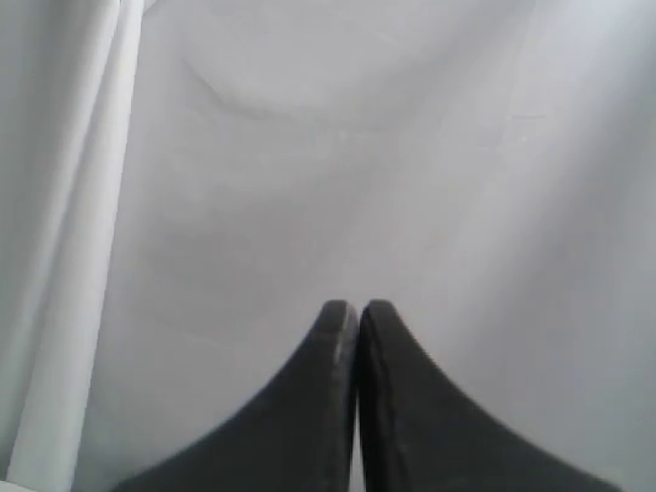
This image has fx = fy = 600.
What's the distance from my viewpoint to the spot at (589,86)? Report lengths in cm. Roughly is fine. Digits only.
62
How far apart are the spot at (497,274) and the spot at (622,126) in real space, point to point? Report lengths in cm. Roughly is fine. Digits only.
20
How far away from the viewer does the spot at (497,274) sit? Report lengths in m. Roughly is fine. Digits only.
0.66
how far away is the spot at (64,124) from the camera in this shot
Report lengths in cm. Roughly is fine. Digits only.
74
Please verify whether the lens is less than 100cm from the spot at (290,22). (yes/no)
Yes.
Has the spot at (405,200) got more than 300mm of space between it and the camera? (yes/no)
Yes.
